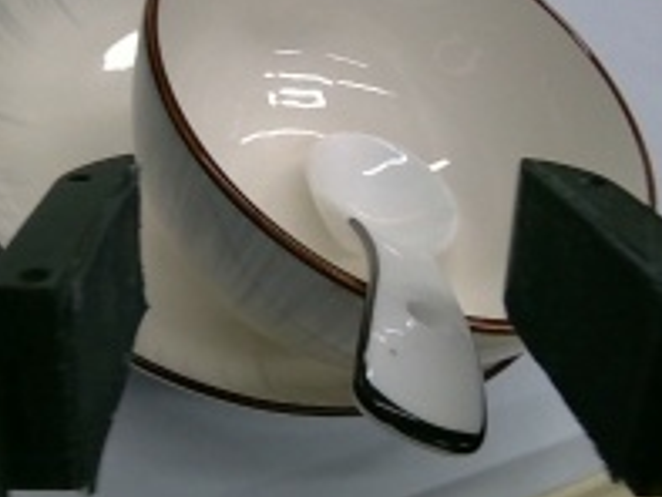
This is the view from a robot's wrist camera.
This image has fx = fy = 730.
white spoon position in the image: column 401, row 287
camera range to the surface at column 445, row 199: 18.9 cm
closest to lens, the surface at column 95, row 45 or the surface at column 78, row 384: the surface at column 78, row 384
